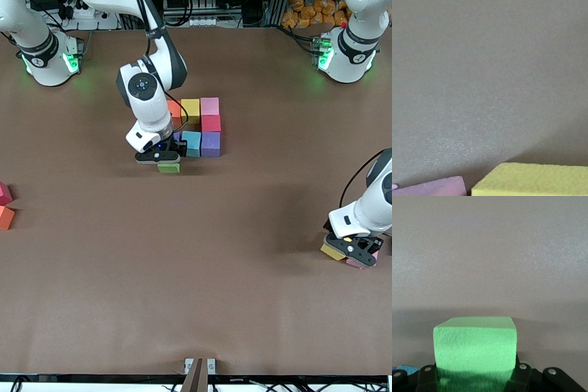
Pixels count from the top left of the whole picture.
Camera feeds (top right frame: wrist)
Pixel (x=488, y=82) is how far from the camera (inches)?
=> 8.8 in
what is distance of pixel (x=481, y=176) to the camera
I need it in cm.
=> 22.6 cm
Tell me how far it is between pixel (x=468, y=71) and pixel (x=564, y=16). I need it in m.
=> 0.062 m
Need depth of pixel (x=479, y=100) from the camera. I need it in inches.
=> 8.9 in
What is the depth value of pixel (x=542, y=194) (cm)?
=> 15.9 cm
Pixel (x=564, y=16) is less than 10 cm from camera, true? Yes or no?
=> No
